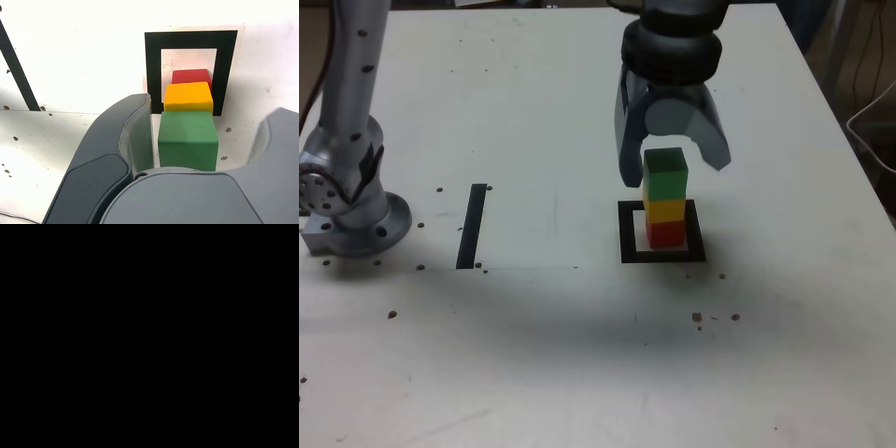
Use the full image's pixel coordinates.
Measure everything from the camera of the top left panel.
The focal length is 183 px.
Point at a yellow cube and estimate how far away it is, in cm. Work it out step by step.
Pixel: (188, 95)
Edges: (165, 94), (212, 98)
Apparent span = sqrt((212 - 165)^2 + (98 - 94)^2) = 47 px
Real span ≈ 3.9 cm
Depth = focal length * real span / apparent span = 183 * 3.9 / 47 = 15.2 cm
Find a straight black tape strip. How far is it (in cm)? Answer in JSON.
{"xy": [16, 70], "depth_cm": 24.8}
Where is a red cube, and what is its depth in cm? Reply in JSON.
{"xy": [190, 75], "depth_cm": 20.0}
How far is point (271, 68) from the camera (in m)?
0.20
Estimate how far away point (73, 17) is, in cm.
20.1
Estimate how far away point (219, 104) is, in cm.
23.3
